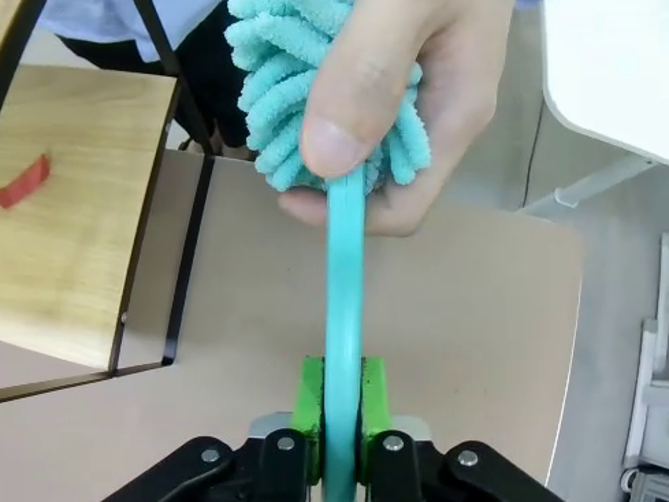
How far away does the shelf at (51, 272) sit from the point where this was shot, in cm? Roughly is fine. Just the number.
28
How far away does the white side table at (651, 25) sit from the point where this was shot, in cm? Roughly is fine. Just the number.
57
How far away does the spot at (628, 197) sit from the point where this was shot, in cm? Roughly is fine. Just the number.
149
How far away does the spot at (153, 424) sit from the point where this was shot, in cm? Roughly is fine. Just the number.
42
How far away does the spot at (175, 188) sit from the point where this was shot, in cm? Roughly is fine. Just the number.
46
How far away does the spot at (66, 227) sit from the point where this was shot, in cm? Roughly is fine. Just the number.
28
